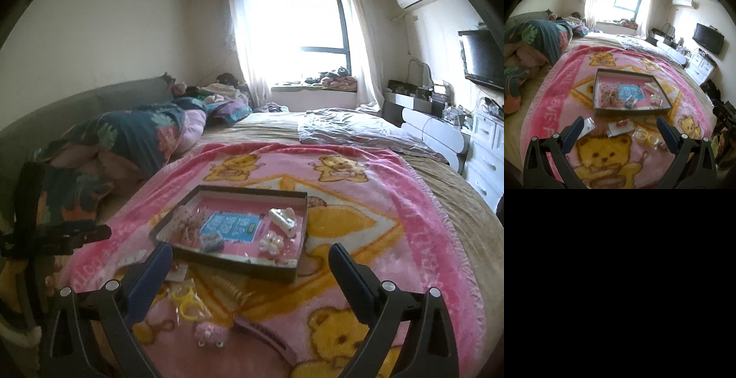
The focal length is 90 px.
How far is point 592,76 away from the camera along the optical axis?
15.86 inches

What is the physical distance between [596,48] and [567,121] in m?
0.60

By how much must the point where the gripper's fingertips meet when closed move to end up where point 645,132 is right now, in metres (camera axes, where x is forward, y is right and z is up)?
(0.099, 0.074, -0.079)

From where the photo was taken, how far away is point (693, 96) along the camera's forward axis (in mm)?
496

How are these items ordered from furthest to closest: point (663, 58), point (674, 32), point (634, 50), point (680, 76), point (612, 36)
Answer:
point (674, 32), point (612, 36), point (663, 58), point (634, 50), point (680, 76)

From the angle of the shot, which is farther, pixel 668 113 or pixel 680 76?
pixel 680 76

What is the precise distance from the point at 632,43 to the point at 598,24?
6.170ft

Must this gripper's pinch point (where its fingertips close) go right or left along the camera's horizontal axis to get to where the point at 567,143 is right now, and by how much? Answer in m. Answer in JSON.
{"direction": "left", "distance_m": 0.048}

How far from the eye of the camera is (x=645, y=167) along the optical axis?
174mm

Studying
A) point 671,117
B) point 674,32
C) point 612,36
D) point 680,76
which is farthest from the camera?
point 674,32

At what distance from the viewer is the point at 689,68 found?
1.32 meters

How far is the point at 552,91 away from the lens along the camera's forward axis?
0.29m

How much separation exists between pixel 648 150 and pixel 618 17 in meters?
3.25

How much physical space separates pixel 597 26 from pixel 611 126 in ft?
9.36

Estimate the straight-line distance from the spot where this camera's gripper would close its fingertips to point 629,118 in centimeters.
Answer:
16.2

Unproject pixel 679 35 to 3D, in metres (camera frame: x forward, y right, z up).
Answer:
(1.655, 1.640, 1.555)

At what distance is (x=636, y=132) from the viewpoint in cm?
23.9

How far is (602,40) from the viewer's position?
0.95 meters

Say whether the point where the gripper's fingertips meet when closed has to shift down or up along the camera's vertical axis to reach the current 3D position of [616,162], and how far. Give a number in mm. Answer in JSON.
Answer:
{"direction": "down", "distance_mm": 137}

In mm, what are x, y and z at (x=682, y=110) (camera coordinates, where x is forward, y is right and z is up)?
(369, 321, -88)

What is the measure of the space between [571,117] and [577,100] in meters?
0.07

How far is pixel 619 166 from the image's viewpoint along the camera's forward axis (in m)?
0.17

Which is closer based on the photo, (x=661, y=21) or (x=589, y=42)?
(x=589, y=42)

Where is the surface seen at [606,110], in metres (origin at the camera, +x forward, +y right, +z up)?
(0.248, -0.038, -0.050)

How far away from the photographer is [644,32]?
2.22m

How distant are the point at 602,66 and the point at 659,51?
110.6cm

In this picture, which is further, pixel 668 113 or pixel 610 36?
pixel 610 36
